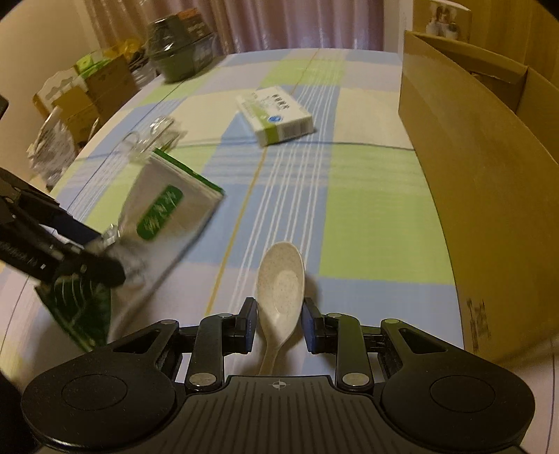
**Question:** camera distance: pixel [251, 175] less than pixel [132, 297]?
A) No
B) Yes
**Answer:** A

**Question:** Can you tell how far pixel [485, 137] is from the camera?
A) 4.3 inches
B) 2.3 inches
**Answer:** A

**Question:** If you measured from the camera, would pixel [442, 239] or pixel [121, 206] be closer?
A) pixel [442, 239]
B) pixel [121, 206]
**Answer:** A

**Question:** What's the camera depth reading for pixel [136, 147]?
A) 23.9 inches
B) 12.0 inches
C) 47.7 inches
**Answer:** B

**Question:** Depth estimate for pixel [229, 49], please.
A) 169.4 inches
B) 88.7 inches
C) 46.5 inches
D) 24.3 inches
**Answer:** C

